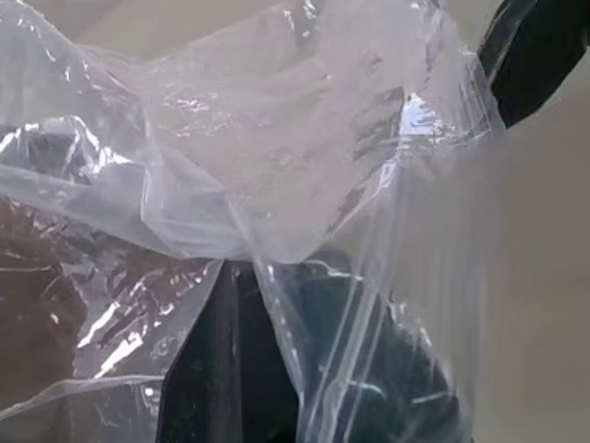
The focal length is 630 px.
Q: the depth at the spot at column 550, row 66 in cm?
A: About 14.5 centimetres.
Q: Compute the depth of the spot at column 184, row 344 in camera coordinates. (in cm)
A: About 7.0 centimetres.
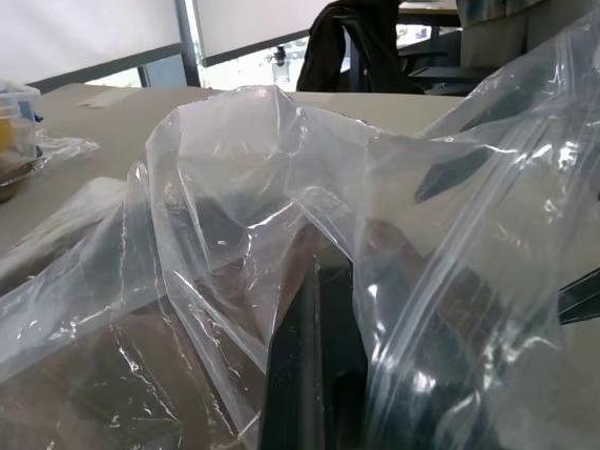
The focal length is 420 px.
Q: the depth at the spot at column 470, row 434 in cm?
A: About 6.0 centimetres.
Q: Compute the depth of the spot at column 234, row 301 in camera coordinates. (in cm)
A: About 11.4 centimetres.
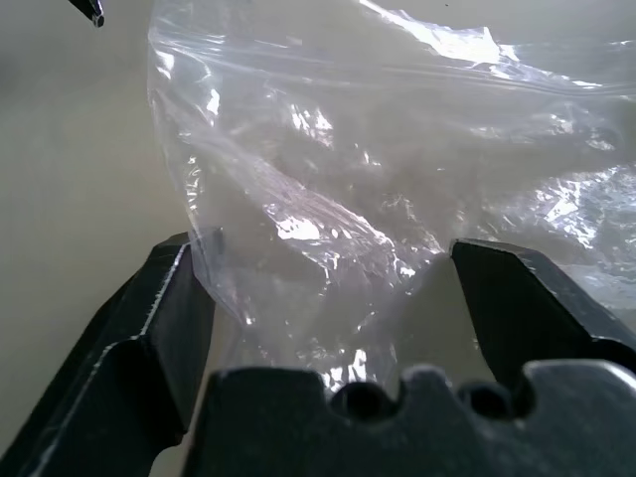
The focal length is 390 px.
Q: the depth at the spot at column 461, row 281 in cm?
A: About 8.9 centimetres.
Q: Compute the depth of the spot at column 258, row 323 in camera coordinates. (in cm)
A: About 8.6 centimetres.
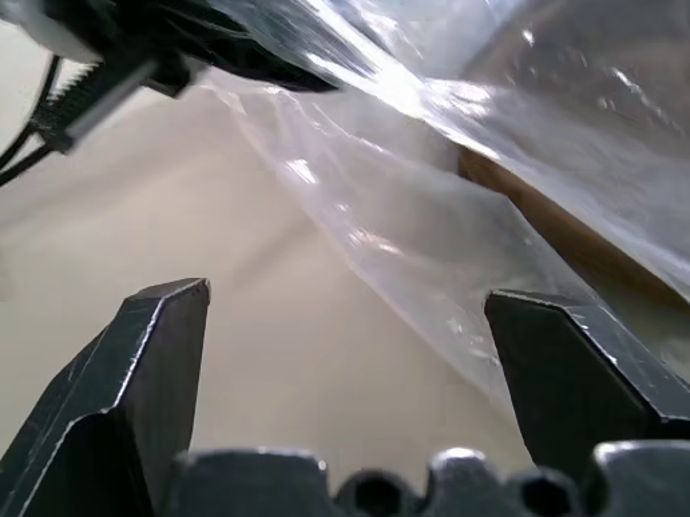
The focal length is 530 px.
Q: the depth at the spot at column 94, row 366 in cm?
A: About 6.2 centimetres.
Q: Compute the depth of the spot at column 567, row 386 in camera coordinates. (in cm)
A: About 7.5 centimetres.
